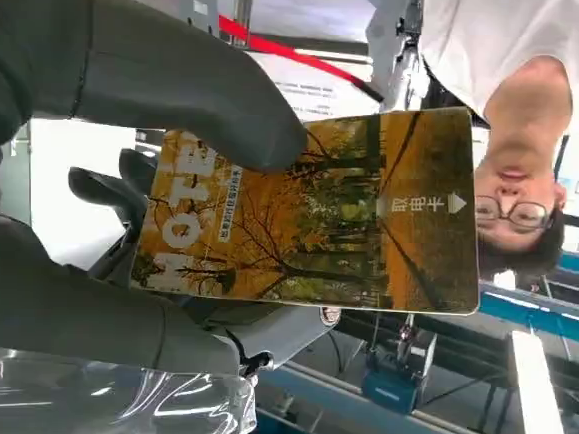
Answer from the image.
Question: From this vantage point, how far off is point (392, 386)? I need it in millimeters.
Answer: Approximately 2031mm.

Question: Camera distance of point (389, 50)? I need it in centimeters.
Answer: Approximately 319.3cm.

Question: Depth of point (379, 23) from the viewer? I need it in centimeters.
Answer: Approximately 311.3cm.

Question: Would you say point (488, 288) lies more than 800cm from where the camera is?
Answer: Nope.

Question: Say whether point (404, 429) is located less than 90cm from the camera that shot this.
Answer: Nope.

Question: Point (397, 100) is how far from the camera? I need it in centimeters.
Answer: Approximately 175.0cm.

